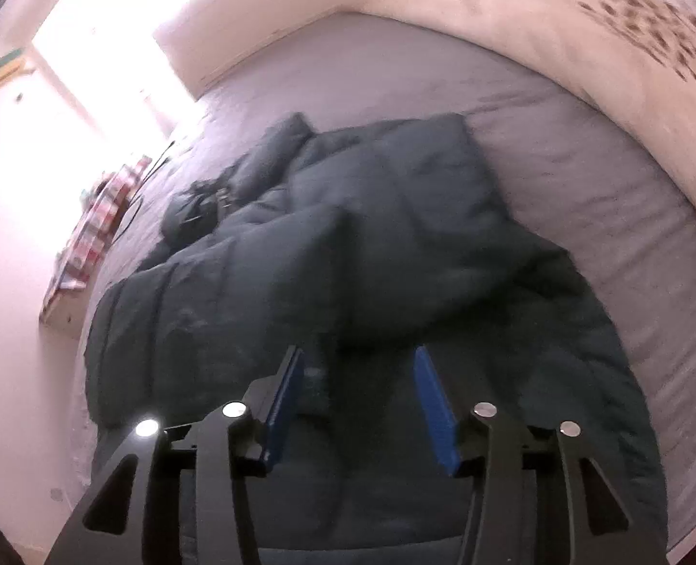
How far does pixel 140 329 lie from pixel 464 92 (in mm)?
451

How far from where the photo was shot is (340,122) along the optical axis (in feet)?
1.222

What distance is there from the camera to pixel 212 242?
0.271 meters

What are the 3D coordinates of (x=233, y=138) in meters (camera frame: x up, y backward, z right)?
(0.300, -0.540, -0.242)

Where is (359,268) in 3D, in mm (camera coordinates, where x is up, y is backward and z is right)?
(8, -176, 6)

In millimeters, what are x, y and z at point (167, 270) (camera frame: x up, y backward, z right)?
(12, -253, -177)

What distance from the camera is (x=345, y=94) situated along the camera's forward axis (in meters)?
0.424

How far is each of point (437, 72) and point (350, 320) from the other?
408 mm

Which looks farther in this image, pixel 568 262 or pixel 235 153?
pixel 235 153

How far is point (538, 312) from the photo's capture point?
0.465ft

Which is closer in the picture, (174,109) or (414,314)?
(414,314)

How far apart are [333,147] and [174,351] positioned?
247 mm

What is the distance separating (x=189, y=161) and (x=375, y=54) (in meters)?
0.493

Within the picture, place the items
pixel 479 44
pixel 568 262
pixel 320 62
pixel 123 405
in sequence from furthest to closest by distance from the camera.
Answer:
pixel 320 62, pixel 479 44, pixel 123 405, pixel 568 262

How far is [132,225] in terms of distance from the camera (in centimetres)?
60.0

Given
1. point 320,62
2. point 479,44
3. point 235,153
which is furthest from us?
point 320,62

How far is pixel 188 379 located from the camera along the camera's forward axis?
7.64 inches

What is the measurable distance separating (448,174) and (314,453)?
0.190m

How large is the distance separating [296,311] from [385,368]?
63 mm

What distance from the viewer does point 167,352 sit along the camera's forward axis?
0.684 feet

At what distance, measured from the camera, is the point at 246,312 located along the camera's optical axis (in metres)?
0.191

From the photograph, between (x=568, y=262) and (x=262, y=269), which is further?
(x=262, y=269)

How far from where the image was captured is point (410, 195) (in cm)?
18.6
